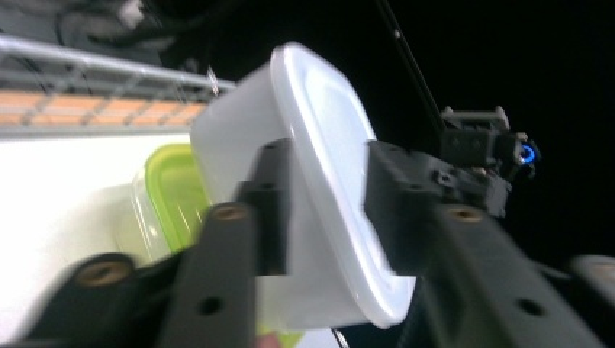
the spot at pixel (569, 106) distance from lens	39.3 inches
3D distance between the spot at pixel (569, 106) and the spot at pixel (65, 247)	51.2 inches
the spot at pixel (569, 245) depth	42.4 inches
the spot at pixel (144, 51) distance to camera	43.1 inches
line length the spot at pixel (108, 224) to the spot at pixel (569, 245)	54.3 inches
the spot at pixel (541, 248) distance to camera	43.3 inches
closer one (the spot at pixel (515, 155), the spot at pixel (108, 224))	The spot at pixel (108, 224)
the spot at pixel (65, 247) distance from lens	5.3 inches
